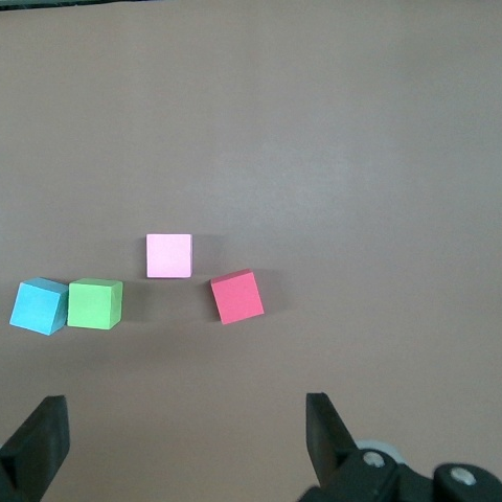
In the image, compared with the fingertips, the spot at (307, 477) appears lower.
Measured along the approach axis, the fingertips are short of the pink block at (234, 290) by 39.0 cm.
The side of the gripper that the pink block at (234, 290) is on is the right.
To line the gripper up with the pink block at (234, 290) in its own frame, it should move 4.2 cm to the right and 3.7 cm down.
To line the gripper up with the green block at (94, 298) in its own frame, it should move 15.0 cm to the left and 4.8 cm down.
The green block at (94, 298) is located 41.9 cm from the end effector's fingertips.
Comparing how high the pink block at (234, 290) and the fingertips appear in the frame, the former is higher.
